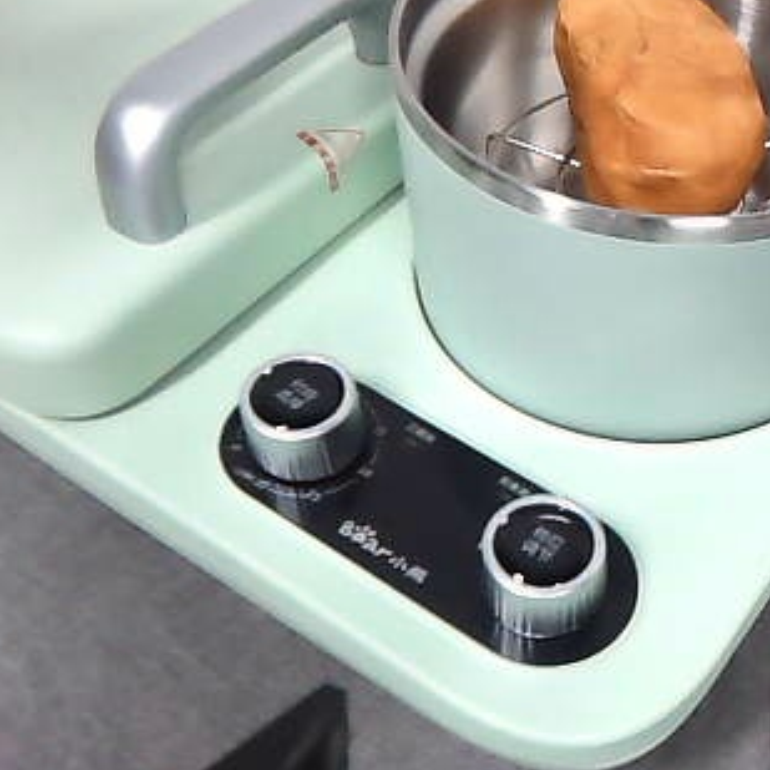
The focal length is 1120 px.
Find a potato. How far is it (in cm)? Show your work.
Location: (656, 85)
Edges: (569, 108), (752, 70)
Apparent span = √((752 - 569)² + (108 - 70)²) = 187 px
Real span ≈ 5.5 cm
Distance from the camera = focal length × real span / apparent span = 1120 × 5.5 / 187 = 32.9 cm
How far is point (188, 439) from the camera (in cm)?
33.4
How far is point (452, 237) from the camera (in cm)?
31.2
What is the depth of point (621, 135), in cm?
31.9
